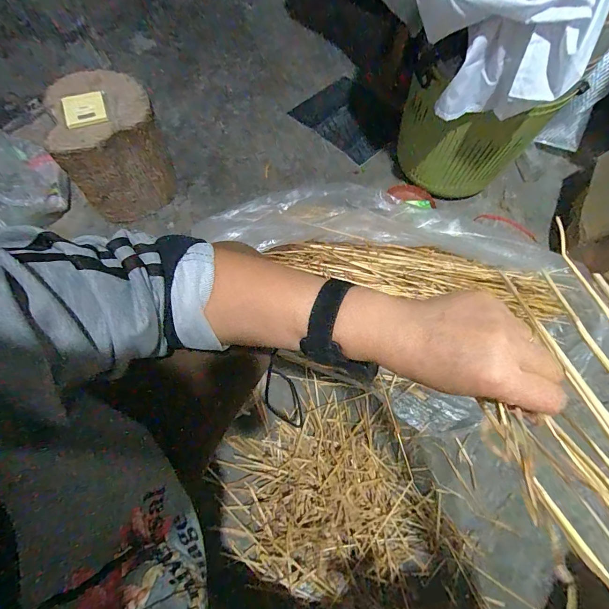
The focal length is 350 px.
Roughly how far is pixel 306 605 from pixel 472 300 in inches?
26.35

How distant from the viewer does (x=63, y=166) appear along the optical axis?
691 millimetres

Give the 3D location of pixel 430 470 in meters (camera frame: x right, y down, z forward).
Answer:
(0.257, 0.340, 0.717)

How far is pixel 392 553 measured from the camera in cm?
64.9

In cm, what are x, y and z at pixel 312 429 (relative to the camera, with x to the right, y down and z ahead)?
(1.6, 25.8, 72.5)

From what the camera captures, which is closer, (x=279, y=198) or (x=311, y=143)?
(x=279, y=198)

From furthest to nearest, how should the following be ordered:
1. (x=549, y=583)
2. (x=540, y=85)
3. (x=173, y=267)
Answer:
1. (x=549, y=583)
2. (x=540, y=85)
3. (x=173, y=267)

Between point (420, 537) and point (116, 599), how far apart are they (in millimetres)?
601

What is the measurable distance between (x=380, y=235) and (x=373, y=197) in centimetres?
11.6

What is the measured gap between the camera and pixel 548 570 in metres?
0.680

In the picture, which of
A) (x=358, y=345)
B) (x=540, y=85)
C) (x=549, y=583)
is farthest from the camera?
(x=549, y=583)

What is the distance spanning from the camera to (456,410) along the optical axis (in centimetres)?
76.7

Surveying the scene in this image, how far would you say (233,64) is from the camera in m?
1.114

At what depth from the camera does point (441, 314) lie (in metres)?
0.250

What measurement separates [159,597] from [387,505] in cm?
52.8

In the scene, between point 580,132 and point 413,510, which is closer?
point 413,510

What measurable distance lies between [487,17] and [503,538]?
3.052ft

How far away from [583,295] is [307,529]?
2.502 feet

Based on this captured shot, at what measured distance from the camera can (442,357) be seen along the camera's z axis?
0.768ft

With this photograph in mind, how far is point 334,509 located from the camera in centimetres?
64.0

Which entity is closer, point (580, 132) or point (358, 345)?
point (358, 345)

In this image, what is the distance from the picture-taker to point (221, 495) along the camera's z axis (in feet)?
2.259

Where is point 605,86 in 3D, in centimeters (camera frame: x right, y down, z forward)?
(82.2, -59.6, 95.8)
